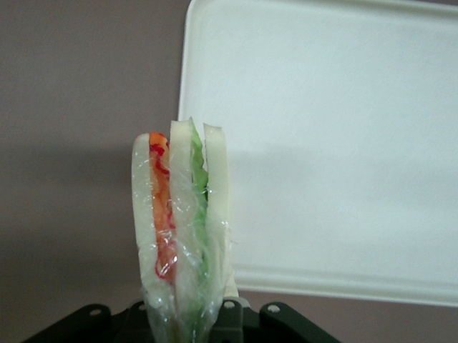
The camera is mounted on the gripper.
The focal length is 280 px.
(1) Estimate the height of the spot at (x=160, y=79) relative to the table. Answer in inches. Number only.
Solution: 0.0
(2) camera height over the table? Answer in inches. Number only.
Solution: 10.1
